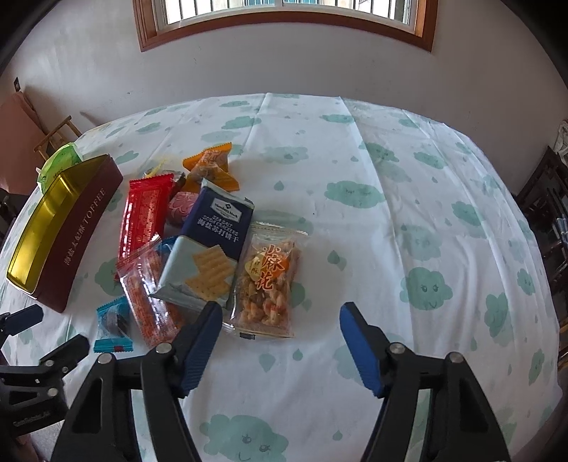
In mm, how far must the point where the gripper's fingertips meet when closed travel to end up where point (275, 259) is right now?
45

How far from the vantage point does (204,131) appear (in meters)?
0.329

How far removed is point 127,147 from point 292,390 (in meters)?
0.485

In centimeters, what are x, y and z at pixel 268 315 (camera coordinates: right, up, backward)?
(-0.8, -5.0, -15.0)

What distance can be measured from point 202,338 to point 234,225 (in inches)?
4.99

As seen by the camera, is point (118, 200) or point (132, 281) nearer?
point (132, 281)

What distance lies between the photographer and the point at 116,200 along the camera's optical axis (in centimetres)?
24.5

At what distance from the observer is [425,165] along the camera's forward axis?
27.7 cm

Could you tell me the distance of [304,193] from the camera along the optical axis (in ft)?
0.774

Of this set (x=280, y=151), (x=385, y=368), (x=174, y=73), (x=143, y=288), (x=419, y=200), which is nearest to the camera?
(x=385, y=368)

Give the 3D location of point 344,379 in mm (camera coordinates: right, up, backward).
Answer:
(48, -99, -135)

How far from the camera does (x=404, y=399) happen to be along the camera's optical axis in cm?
4.5

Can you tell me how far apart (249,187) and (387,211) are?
158 mm

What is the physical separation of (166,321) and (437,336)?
227 millimetres

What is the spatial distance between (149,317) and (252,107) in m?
0.415

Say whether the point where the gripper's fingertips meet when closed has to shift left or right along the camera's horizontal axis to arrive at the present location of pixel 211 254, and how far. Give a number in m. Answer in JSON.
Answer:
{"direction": "left", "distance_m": 0.056}

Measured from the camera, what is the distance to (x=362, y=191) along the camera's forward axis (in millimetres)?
238

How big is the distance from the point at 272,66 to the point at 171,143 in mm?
872

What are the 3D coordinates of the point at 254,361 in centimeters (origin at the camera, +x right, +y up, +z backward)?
(-1.9, -8.6, -14.4)

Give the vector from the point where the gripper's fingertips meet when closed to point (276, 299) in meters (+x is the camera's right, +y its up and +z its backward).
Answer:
(-0.004, -0.002, -0.023)

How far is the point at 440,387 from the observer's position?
0.158 ft

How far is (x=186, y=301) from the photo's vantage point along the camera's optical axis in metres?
0.143

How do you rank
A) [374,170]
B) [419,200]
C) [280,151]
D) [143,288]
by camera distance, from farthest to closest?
1. [280,151]
2. [374,170]
3. [419,200]
4. [143,288]

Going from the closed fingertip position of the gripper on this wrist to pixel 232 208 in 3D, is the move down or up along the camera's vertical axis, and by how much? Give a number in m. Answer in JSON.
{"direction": "up", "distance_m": 0.070}

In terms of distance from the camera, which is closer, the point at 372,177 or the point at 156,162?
the point at 372,177

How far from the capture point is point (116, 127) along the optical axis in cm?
42.3
